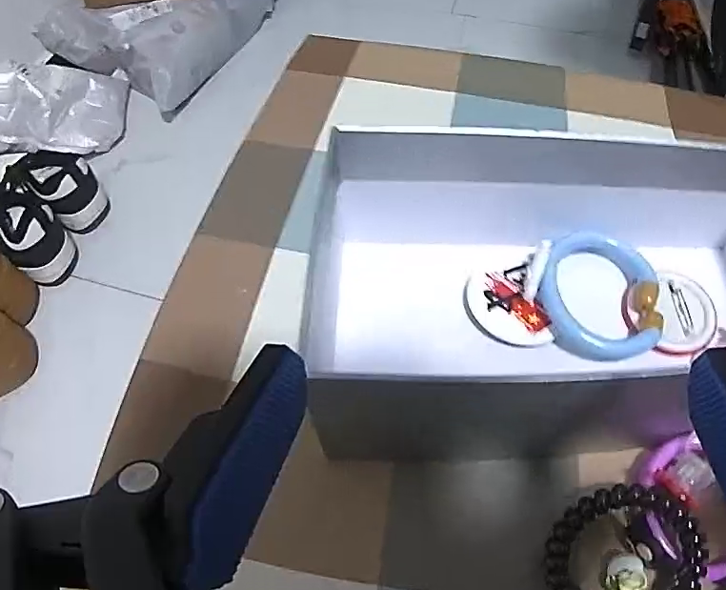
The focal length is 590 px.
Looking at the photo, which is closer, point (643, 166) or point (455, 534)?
point (455, 534)

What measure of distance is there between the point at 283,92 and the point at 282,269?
0.390 feet

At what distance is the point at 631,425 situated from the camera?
0.555ft

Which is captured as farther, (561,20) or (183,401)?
(561,20)

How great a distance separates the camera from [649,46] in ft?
3.272

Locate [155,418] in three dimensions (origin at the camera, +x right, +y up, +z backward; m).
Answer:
(-0.077, -0.047, -0.205)

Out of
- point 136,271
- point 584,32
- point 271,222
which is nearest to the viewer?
point 271,222

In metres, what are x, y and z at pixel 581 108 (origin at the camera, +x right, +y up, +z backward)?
(0.120, 0.104, -0.299)

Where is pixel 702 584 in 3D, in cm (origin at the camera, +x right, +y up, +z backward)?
(10.6, -10.4, -15.8)

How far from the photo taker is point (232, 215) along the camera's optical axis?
0.258 m

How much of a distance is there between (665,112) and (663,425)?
211mm

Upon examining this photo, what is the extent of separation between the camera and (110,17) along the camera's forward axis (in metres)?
0.909

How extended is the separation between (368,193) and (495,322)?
2.70 inches

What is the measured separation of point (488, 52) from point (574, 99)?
810 millimetres

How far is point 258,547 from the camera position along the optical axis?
180 millimetres

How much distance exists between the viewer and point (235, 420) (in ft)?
0.296

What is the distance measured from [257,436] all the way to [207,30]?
99.6cm

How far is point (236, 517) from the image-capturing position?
3.26 inches

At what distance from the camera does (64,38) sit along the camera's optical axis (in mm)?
904

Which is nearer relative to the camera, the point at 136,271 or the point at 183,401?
the point at 183,401

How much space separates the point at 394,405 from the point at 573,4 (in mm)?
1276

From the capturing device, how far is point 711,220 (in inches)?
8.69

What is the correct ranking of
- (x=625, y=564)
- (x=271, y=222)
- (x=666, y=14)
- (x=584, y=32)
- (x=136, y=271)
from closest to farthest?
(x=625, y=564) → (x=271, y=222) → (x=136, y=271) → (x=666, y=14) → (x=584, y=32)
